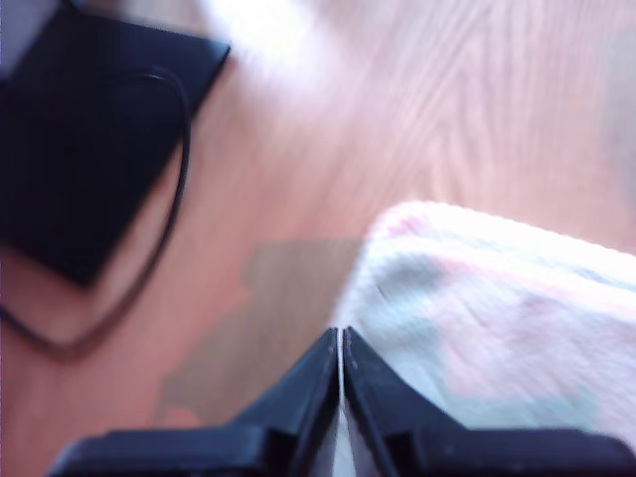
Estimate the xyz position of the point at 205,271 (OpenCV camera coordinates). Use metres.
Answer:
(-0.066, 0.015, 0.249)

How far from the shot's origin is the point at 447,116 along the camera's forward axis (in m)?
0.238

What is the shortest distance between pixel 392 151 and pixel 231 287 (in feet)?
0.371

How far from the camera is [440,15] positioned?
0.260 metres

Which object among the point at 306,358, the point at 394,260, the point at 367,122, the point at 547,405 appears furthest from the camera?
the point at 367,122

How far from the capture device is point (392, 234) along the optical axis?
0.703 ft

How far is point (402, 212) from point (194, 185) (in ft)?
0.419

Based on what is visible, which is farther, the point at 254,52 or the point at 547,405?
the point at 254,52

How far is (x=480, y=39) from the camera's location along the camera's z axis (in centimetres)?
24.8

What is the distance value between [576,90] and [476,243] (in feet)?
0.312

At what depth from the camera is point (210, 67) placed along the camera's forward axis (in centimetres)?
29.1

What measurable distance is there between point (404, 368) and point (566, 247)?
0.286ft

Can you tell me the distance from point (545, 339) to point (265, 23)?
0.253 meters

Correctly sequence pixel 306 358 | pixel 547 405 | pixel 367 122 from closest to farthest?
pixel 306 358 < pixel 547 405 < pixel 367 122

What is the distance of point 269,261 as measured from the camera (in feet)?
0.785

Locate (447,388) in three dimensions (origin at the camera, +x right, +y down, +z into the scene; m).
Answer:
(0.050, 0.058, 0.182)

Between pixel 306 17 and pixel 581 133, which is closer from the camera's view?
pixel 581 133

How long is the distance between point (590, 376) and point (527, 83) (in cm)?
14.5

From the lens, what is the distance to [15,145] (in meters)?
0.314

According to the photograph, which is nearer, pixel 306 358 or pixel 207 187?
pixel 306 358

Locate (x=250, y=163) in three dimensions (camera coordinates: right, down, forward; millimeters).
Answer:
(-44, -47, 264)

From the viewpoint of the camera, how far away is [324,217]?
239 mm

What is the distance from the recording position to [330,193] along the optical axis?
0.243 metres
